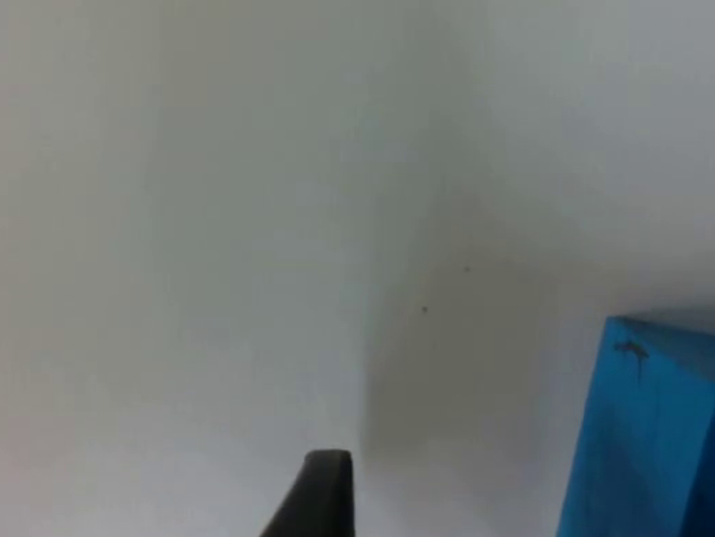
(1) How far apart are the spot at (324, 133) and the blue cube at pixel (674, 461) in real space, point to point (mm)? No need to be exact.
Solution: Roughly 72 mm.
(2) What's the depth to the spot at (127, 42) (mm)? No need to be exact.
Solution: Around 137 mm.
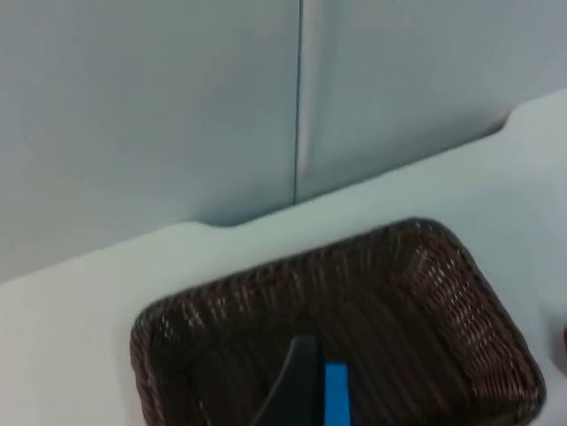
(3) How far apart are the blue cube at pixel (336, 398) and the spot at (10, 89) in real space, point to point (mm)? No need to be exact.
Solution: Roughly 313 mm.
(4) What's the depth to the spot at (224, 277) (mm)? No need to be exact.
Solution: Around 458 mm.
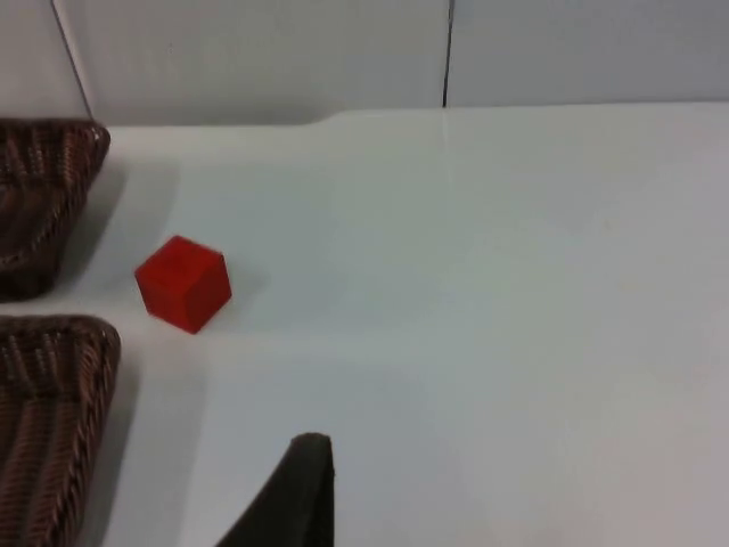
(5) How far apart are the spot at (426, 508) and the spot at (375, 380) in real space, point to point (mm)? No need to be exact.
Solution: Roughly 107 mm.
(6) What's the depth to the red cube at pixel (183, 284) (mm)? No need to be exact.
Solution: Around 529 mm.
